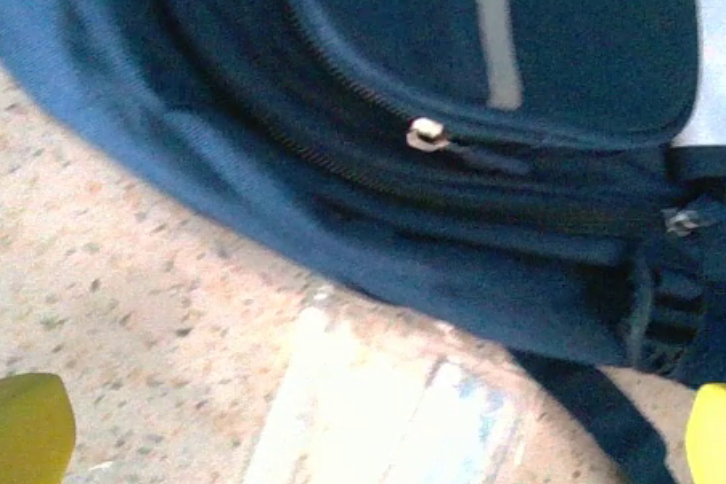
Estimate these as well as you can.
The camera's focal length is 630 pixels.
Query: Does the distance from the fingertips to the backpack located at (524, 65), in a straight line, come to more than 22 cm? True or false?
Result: False.
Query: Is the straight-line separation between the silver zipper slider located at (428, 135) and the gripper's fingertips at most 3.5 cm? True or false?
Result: False.
